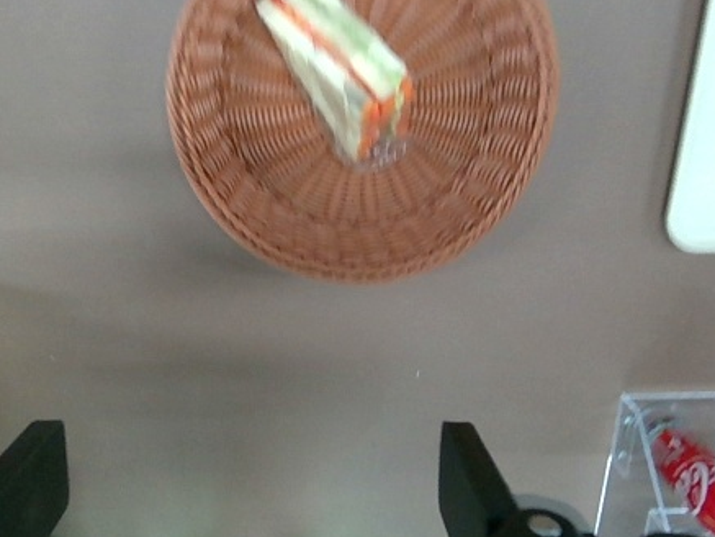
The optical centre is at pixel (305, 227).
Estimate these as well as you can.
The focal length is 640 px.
Could you estimate how far the sandwich is from the gripper's fingertips in each direction? Please give signed x, y, z in inches, where the axes are x forward, y left, z up.
[9.9, -1.2, 5.9]

